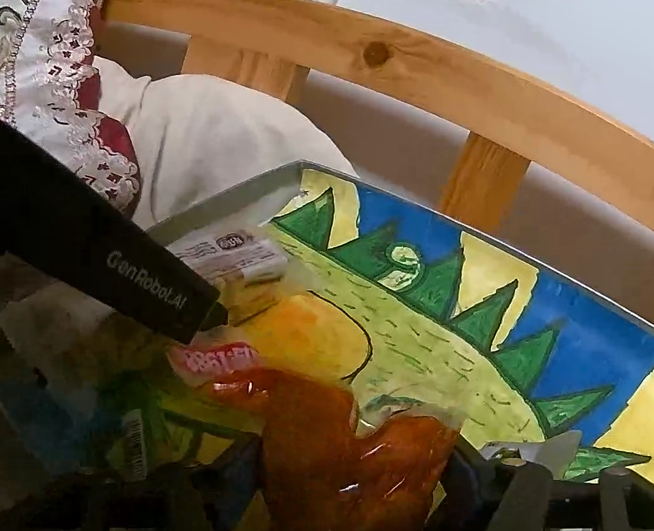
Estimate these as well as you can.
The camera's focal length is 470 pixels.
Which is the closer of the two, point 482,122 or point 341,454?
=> The closer one is point 341,454.
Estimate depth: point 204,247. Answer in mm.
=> I'd estimate 227mm.
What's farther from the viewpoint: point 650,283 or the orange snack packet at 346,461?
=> Point 650,283.
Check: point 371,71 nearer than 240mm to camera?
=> No.
